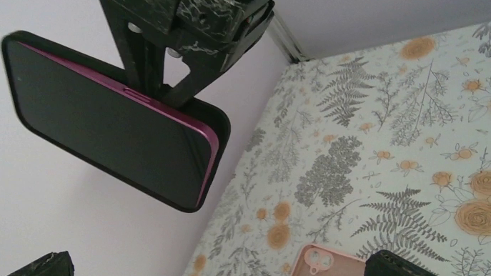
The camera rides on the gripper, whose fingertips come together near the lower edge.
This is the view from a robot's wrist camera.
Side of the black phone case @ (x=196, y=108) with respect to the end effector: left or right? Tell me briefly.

Left, as far as I can tell.

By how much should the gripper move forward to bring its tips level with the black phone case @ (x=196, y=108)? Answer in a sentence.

I'd say 9.1 cm.

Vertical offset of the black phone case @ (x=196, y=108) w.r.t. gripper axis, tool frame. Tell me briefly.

2.5 cm up.

